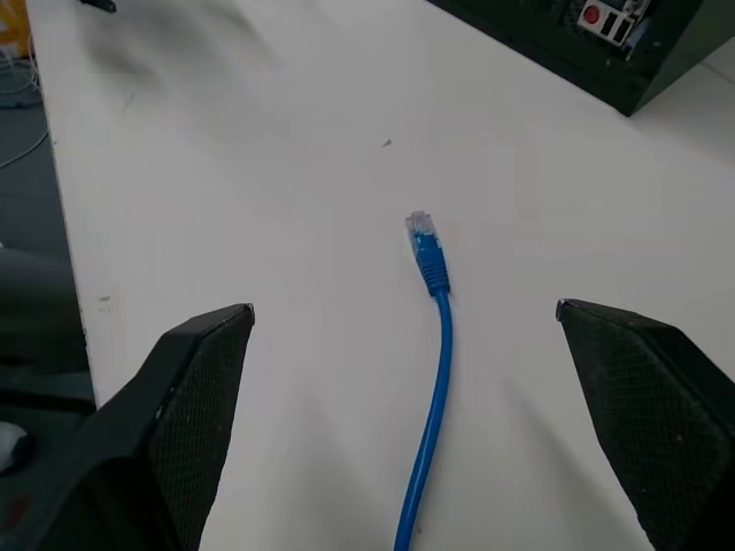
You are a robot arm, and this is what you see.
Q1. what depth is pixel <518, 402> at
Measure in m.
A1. 0.162 m.

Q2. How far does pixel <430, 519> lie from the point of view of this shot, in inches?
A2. I'd estimate 5.7 in.

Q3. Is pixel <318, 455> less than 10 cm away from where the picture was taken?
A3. no

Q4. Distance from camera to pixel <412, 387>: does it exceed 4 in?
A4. yes

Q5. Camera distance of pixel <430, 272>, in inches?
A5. 7.6 in, roughly.

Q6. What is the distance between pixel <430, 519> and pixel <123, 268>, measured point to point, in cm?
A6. Around 16.4 cm, point to point.

